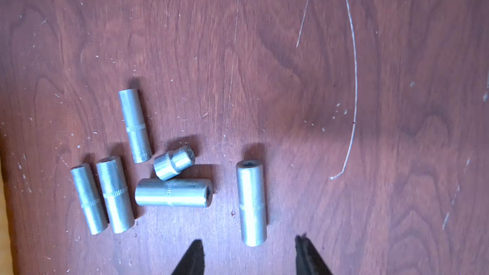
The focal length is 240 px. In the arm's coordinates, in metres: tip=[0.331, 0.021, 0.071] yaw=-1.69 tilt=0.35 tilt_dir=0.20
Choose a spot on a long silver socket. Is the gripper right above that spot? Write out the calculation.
Long silver socket: at (249, 167)
Where the gripper would land: (265, 200)
Error right in the image: about -0.009 m
Error up in the image: about 0.019 m
Image right, in the arm's axes = (cos(yaw), sin(yaw)) = (cos(-1.69), sin(-1.69)) = (-0.119, -0.993)
Image up, in the arm's axes = (-sin(yaw), cos(yaw)) = (0.993, -0.119)
Move = error right * image right + error up * image up = -0.009 * (-0.119, -0.993) + 0.019 * (0.993, -0.119) = (0.020, 0.007) m
Target = tip + move = (0.331, 0.021) + (0.020, 0.007) = (0.351, 0.028) m
Distance to move = sqrt(0.020^2 + 0.007^2) = 0.021 m
Lined up (within 0.02 m)? 0.021 >= 0.02, so no
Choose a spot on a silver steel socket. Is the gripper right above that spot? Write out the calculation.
Silver steel socket: at (134, 119)
Where the gripper would land: (265, 200)
Error right in the image: about -0.084 m
Error up in the image: about 0.043 m
Image right, in the arm's axes = (cos(yaw), sin(yaw)) = (cos(-1.69), sin(-1.69)) = (-0.119, -0.993)
Image up, in the arm's axes = (-sin(yaw), cos(yaw)) = (0.993, -0.119)
Move = error right * image right + error up * image up = -0.084 * (-0.119, -0.993) + 0.043 * (0.993, -0.119) = (0.053, 0.078) m
Target = tip + move = (0.331, 0.021) + (0.053, 0.078) = (0.384, 0.099) m
Distance to move = sqrt(0.053^2 + 0.078^2) = 0.094 m
Lined up (within 0.02 m)? 0.094 >= 0.02, so no
